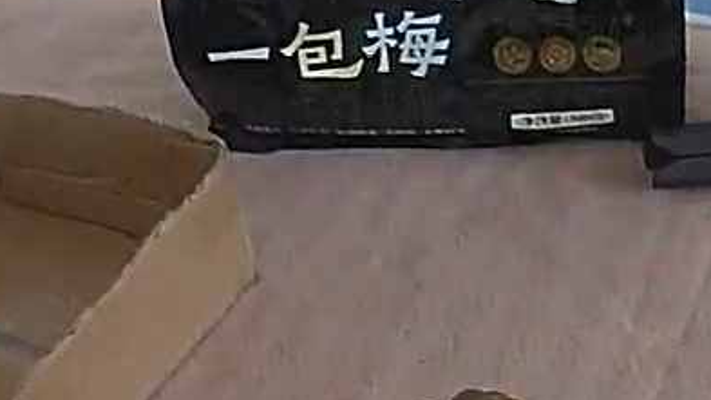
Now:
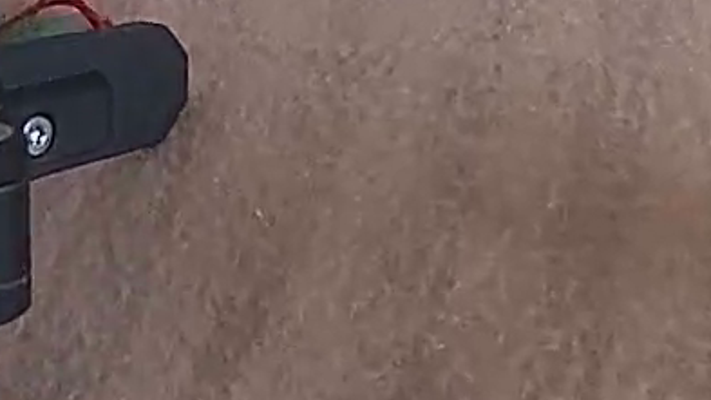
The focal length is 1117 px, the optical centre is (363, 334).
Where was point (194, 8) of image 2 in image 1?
out of view
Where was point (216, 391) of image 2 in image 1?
out of view
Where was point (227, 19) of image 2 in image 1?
out of view
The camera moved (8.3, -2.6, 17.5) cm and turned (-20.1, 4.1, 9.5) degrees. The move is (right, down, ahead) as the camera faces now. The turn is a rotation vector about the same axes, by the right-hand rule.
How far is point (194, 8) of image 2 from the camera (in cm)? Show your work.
Match in image 1: out of view, so can't triangulate
Estimated depth ≈ 17.8 cm
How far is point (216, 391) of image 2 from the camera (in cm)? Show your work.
Match in image 1: out of view, so can't triangulate
Estimated depth ≈ 14.7 cm
